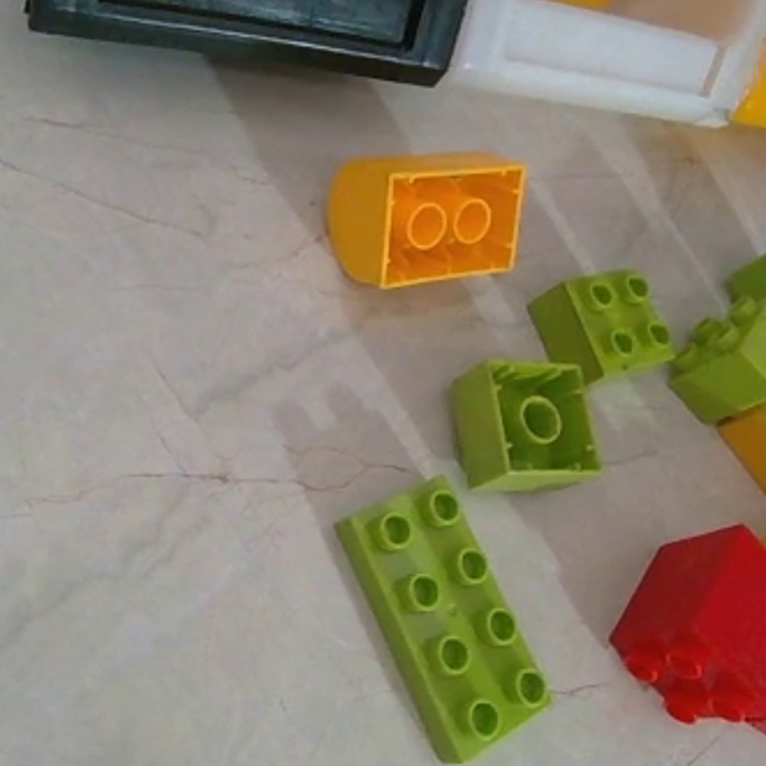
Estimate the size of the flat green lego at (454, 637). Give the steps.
Real size ≈ 6.1 cm
Edge pixels: (391, 499), (501, 739)
Size in the image = sqrt((501 - 391)^2 + (739 - 499)^2) = 264 px
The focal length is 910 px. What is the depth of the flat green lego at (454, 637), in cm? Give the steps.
Depth = focal length * real size / size in the image = 910 * 6.1 / 264 = 21.0 cm
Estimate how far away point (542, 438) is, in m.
0.25
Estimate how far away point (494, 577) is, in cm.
24.4
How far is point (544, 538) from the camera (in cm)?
25.6
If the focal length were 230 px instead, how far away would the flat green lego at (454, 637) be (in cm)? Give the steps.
Depth = focal length * real size / size in the image = 230 * 6.1 / 264 = 5.3 cm
